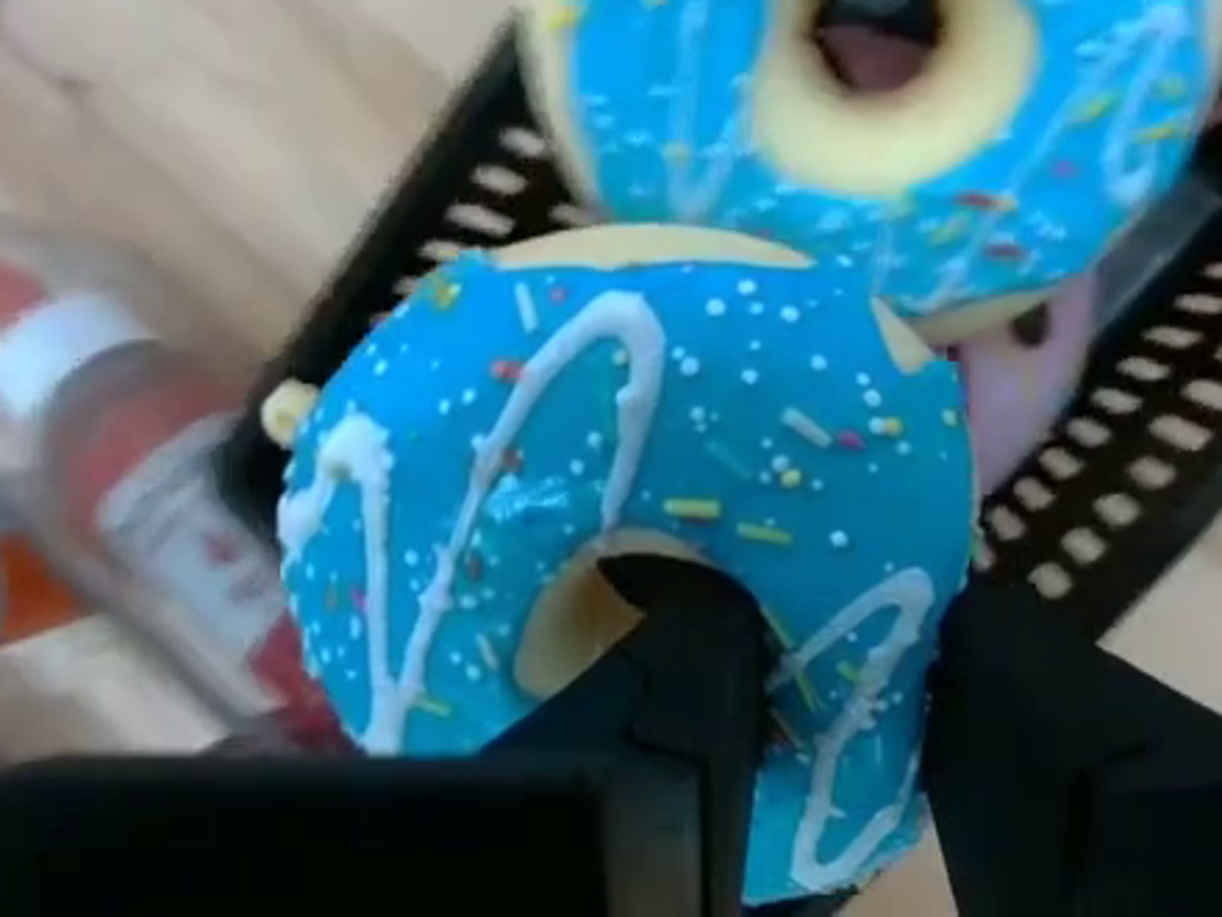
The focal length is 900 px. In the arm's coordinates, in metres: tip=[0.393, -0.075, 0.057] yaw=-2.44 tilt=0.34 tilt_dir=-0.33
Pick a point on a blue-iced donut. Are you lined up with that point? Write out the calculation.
Blue-iced donut: pixel (623, 518)
Where the gripper would land: (834, 573)
Offset right in the image ≈ -0.017 m
Offset up in the image ≈ 0.011 m
Image right, in the arm's axes = (cos(yaw), sin(yaw)) = (cos(-2.44), sin(-2.44)) = (-0.764, -0.645)
Image up, in the arm's axes = (-sin(yaw), cos(yaw)) = (0.645, -0.764)
Move = offset right × image right + offset up × image up = -0.017 × (-0.764, -0.645) + 0.011 × (0.645, -0.764) = (0.020, 0.003) m
Target = tip + move = (0.393, -0.075) + (0.020, 0.003) = (0.413, -0.072) m
Length of the move = √(0.020² + 0.003²) = 0.02022 m
Lined up (within 0.02 m)? 0.02022 ≥ 0.02, so no
